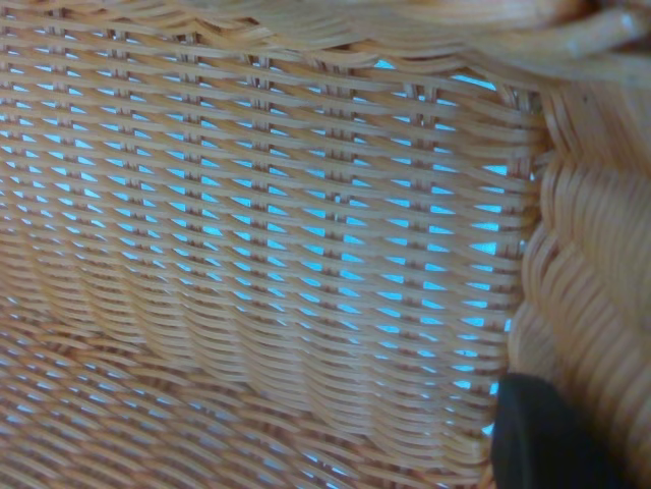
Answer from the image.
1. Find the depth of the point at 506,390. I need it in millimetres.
118 mm
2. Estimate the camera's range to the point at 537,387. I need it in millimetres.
113 mm
